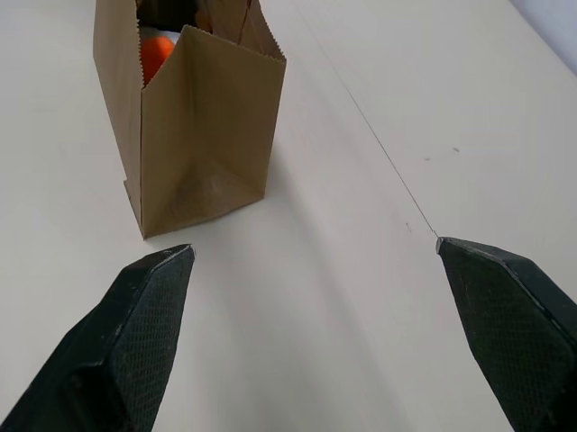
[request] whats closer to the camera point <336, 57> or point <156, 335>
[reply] Point <156, 335>.
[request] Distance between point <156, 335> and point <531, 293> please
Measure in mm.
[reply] 74 mm.
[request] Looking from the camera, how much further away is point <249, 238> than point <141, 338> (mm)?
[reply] 217 mm.
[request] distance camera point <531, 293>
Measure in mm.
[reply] 66 mm.
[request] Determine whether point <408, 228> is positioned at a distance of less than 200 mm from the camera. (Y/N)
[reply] N.
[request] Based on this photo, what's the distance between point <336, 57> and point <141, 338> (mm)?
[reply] 403 mm.
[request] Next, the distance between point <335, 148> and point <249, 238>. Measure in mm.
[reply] 133 mm.
